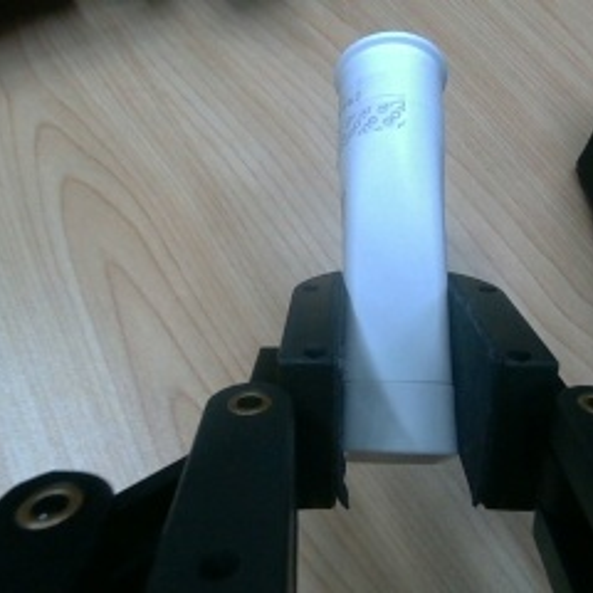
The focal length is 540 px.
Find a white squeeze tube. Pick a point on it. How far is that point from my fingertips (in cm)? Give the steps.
Where the fingertips would meet: at (382, 327), depth ≈ 11.2 cm
White squeeze tube: at (389, 77), depth ≈ 11.7 cm
Ahead = object depth - fingertip depth = 11.7 - 11.2 = 0.5 cm
Right of the fingertips ≈ 0.2 cm
Down from the fingertips ≈ -5.4 cm
Straight-line distance = sqrt(ahead^2 + right^2 + down^2) = sqrt(0.5^2 + 0.2^2 + (-5.4)^2) = 5.4 cm
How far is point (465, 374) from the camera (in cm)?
8.8
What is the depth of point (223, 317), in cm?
16.7
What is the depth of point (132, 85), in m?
0.21
